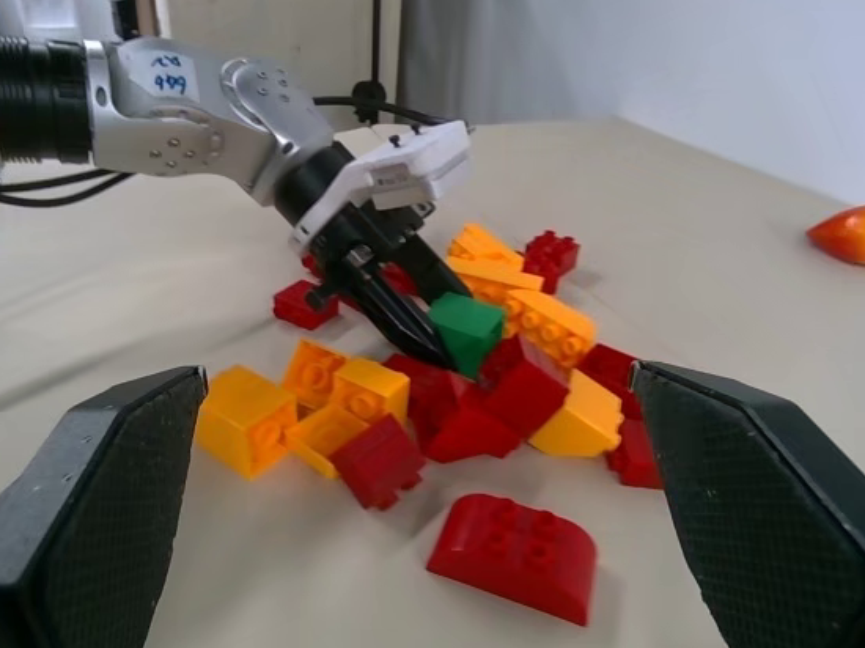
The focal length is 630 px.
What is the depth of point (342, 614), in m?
0.221
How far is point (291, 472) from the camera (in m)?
0.272
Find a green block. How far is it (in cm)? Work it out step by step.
Location: (469, 324)
Edge pixels: (449, 355), (477, 300)
Span in the image = sqrt((477 - 449)^2 + (355 - 300)^2) = 62 px
Physical span ≈ 3.4 cm
Depth = focal length * physical span / span in the image = 630 * 3.4 / 62 = 34.5 cm
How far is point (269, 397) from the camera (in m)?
0.271
